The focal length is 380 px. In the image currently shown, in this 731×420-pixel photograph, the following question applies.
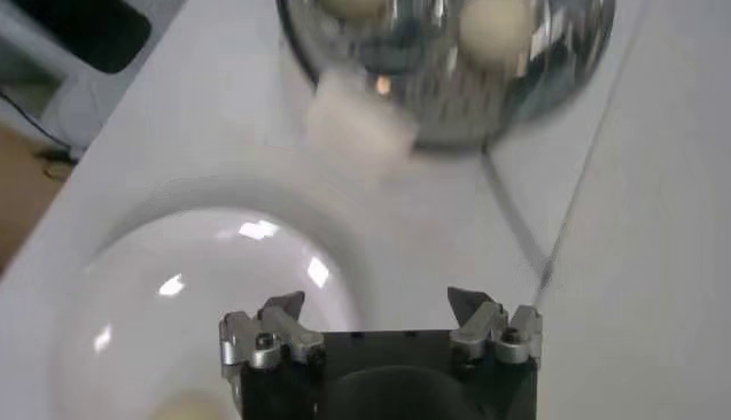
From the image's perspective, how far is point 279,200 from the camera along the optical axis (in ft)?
1.532

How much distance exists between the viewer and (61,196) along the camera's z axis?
1.335ft

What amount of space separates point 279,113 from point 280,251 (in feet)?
0.571

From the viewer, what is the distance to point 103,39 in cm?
83.7

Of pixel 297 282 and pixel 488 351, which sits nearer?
pixel 488 351

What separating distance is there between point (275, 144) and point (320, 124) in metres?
0.192

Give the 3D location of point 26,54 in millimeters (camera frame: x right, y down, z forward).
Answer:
(-750, -344, 842)

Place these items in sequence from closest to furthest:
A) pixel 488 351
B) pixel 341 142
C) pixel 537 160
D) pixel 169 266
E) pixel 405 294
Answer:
pixel 488 351, pixel 341 142, pixel 169 266, pixel 405 294, pixel 537 160

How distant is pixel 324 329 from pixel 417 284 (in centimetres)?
13.9

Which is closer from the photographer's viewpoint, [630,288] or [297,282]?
[297,282]

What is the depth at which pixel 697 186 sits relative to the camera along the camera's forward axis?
64.5cm

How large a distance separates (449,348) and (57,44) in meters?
1.066

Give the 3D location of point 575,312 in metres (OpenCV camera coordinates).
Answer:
(0.316, 0.154, 0.560)

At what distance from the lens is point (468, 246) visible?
21.03 inches

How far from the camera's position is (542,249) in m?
0.567

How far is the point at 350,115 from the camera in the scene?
290 mm

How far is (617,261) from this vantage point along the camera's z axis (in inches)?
23.27

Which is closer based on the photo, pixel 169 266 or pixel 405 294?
pixel 169 266

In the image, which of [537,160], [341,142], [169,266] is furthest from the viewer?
[537,160]

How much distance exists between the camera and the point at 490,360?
0.150 metres

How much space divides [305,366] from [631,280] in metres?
0.642

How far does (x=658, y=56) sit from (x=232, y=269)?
0.785m

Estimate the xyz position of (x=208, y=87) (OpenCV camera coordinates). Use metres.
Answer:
(-0.190, -0.147, 0.457)
